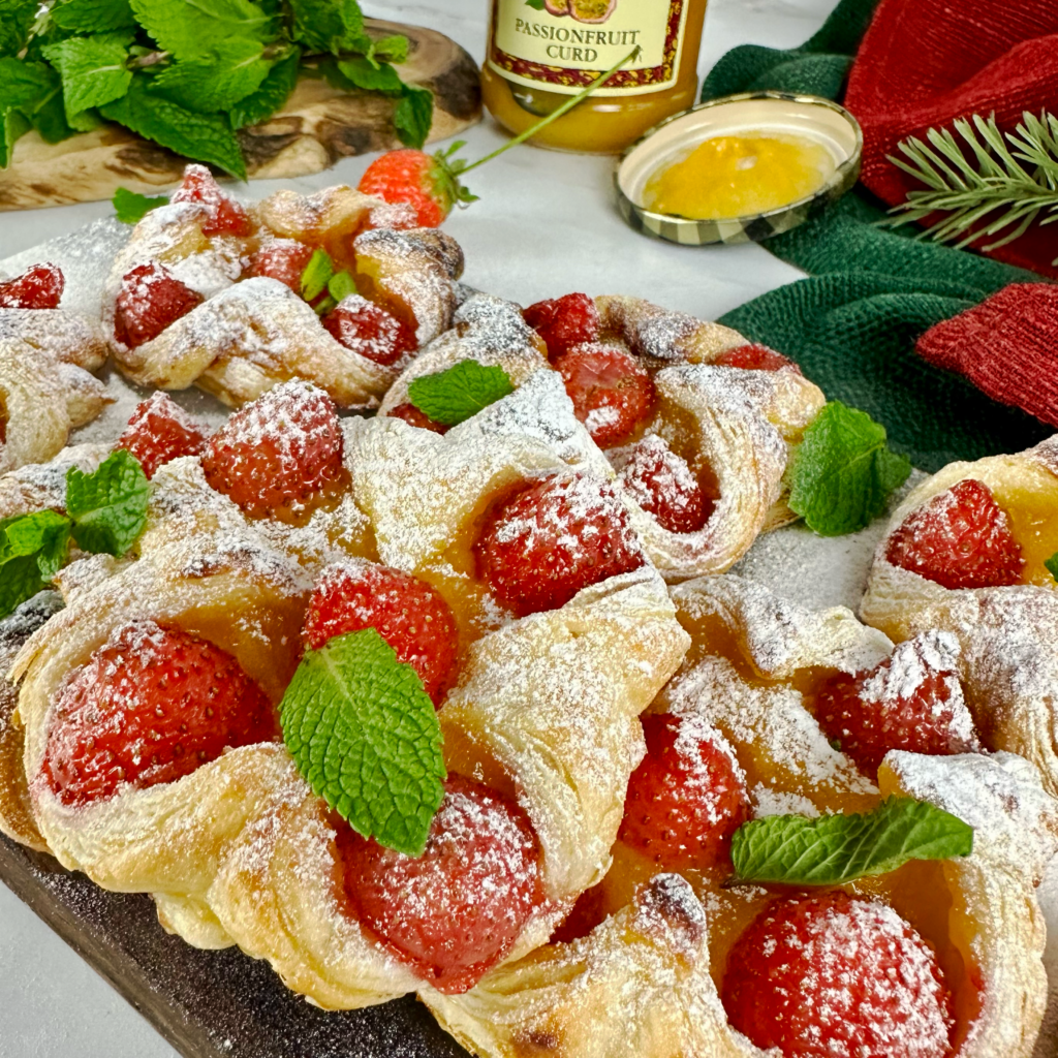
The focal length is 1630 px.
The scene depth at the gold jar lid is 47.5 cm.
The yellow curd filling at [741, 176] has a depth from the camera of 45.0 cm.
A straight line from the yellow curd filling at [741, 176] to the puff pastry at [682, 414] would be 13.7 cm long.
The scene depth at the sliced strawberry at [149, 714] is 26.7 cm.
The range from the camera to the strawberry with green stem at [448, 170] is 44.8 cm.
Of the mint sprig at [845, 843] and the puff pastry at [682, 414], the lower depth value goes to the mint sprig.
